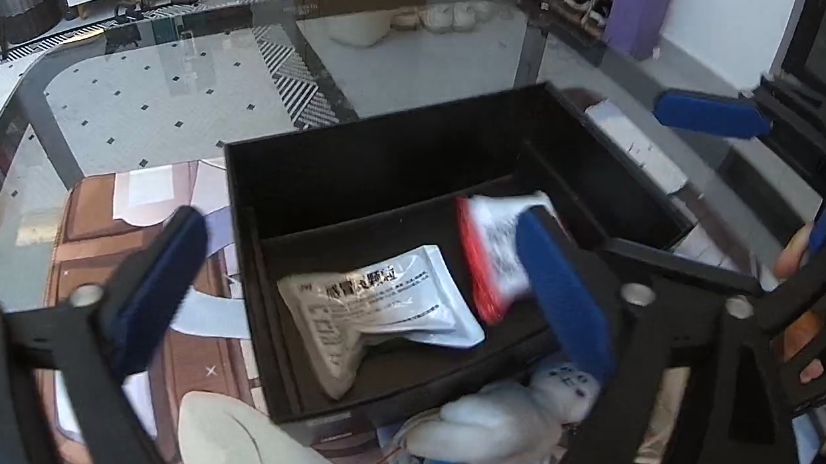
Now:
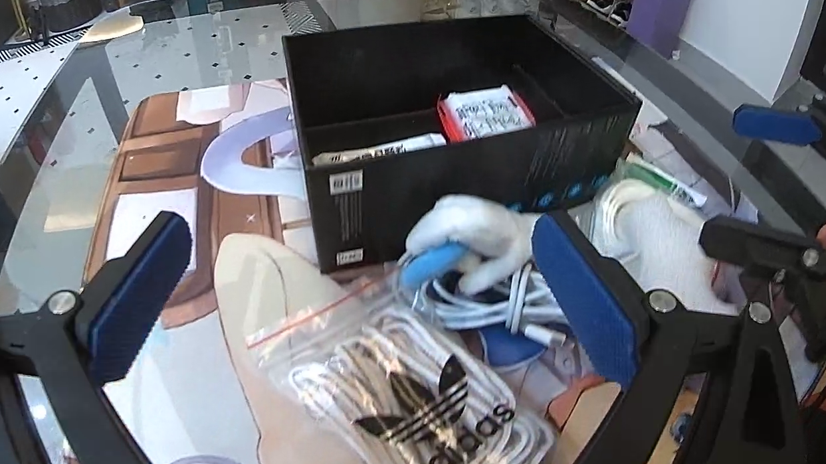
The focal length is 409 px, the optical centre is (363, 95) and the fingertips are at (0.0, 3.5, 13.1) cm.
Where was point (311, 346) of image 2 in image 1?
out of view
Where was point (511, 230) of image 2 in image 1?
[540, 431]
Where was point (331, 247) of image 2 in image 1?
[312, 413]
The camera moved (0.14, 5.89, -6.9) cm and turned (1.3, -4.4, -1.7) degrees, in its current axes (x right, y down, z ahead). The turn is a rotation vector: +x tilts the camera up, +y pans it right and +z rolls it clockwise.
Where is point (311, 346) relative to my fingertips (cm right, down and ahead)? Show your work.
Same point in image 1: out of view, so can't triangulate
Depth ≈ 13.9 cm
Right of the camera ≈ -2.1 cm
Down from the camera ≈ 10.0 cm
From the fingertips = (right, down, depth) − fingertips = (-2.1, 10.0, 13.9) − (0.0, 3.5, 13.1) = (-2.1, 6.5, 0.8) cm
Between the fingers? no
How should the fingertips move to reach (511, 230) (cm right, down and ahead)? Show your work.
Same point in image 1: (540, 431)
Lens distortion: too large to triangulate
Depth ≈ 14.9 cm
Right of the camera ≈ 5.9 cm
Down from the camera ≈ 5.4 cm
From the fingertips = (right, down, depth) − fingertips = (5.9, 5.4, 14.9) − (0.0, 3.5, 13.1) = (5.9, 1.9, 1.8) cm
Between the fingers? no
